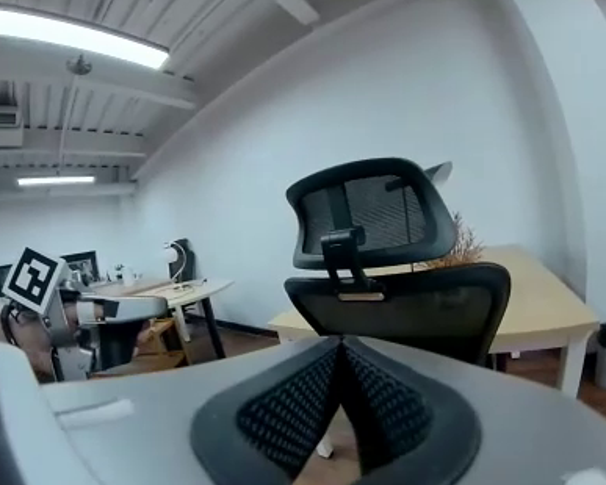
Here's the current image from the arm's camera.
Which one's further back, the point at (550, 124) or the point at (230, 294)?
point at (230, 294)
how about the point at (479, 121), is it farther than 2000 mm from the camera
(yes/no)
No
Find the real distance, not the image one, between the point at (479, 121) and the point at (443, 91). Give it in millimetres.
290
